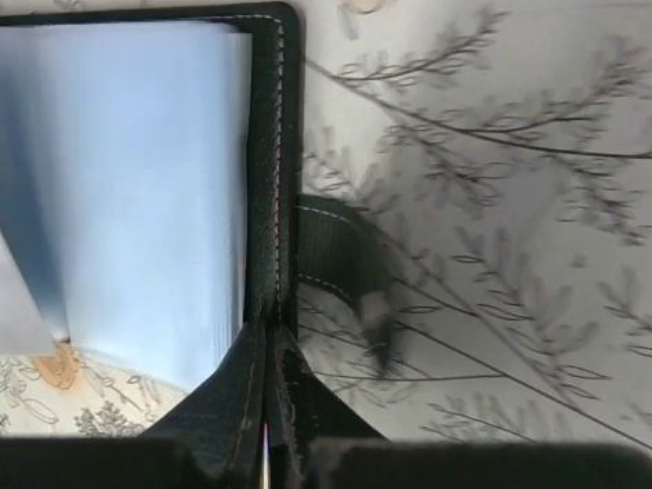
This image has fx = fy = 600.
**Question:** how far away is the spot at (10, 241) from the camera in this shot
Report lengths in cm.
**Answer:** approximately 18.5 centimeters

**Question:** Is the spot at (524, 162) further back in the scene than the spot at (55, 145)?
**Answer:** no

**Question:** From the camera, how far is the spot at (171, 35)? Report lengths in cm.
**Answer:** approximately 13.6 centimeters

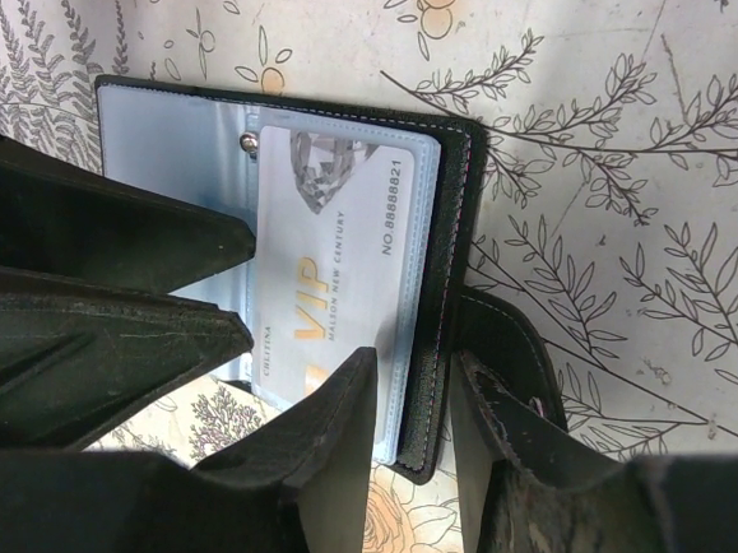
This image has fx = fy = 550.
**Question:** how far away is the spot at (348, 386) from the camera in this shot
Report lengths in cm.
**Answer:** approximately 11.1 centimeters

**Question:** Is the spot at (727, 77) further back in the scene than the spot at (128, 226)?
**Answer:** no

**Question:** From the camera, how far is the spot at (481, 105)? Report lengths in cm.
**Answer:** approximately 13.2 centimeters

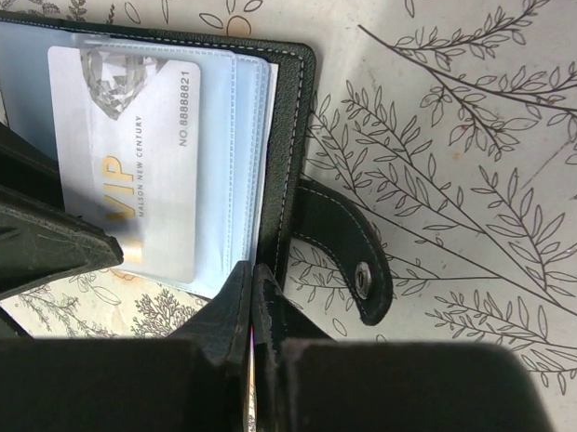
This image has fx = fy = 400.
**Question:** how far away is the spot at (338, 336) from the camera in this shot
Report lengths in cm.
**Answer:** approximately 14.9 centimeters

**Question:** Is the spot at (70, 218) further back in the scene than the spot at (540, 245)?
**Answer:** yes

**Question:** From the camera, how far is the spot at (534, 333)? Report lengths in cm.
**Answer:** approximately 12.0 centimeters

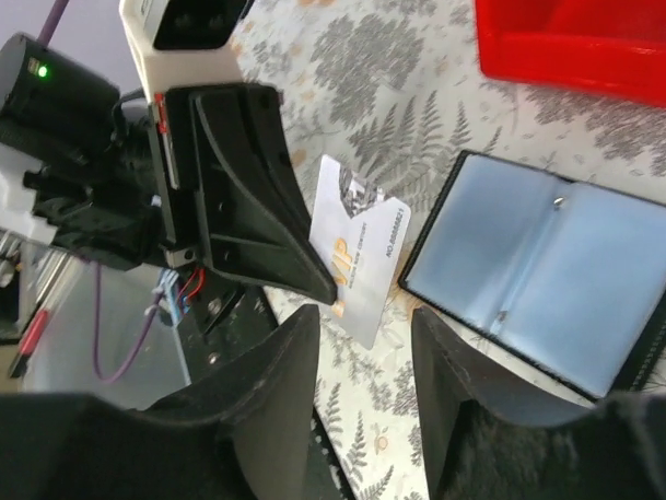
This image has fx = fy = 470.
**Question:** how far away is the spot at (417, 448) from the camera in this shot
Report lengths in cm.
**Answer:** approximately 28.5 centimeters

**Question:** Is the spot at (592, 205) further back in the scene than the spot at (16, 187)?
**Answer:** no

**Question:** From the camera, how far is the spot at (100, 107)? Report lengths in cm.
**Answer:** approximately 28.6 centimeters

